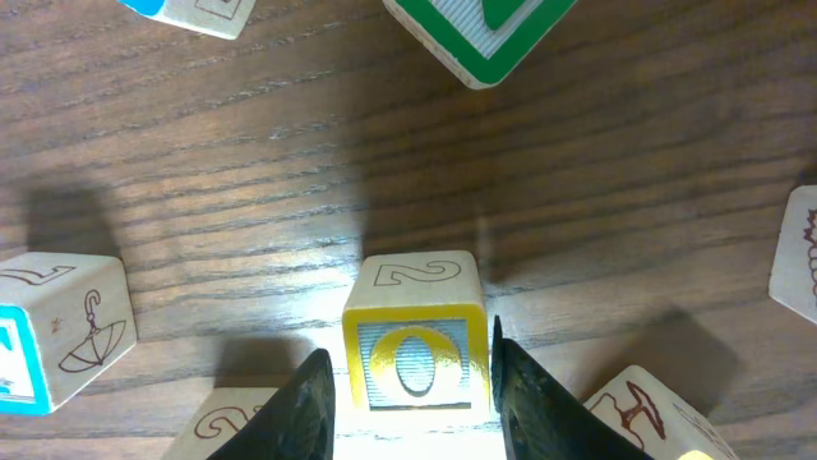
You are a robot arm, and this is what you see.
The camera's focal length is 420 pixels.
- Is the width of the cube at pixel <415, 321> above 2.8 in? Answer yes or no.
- no
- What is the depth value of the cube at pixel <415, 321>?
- roughly 3.3 in
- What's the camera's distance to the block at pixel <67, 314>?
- roughly 4.0 in
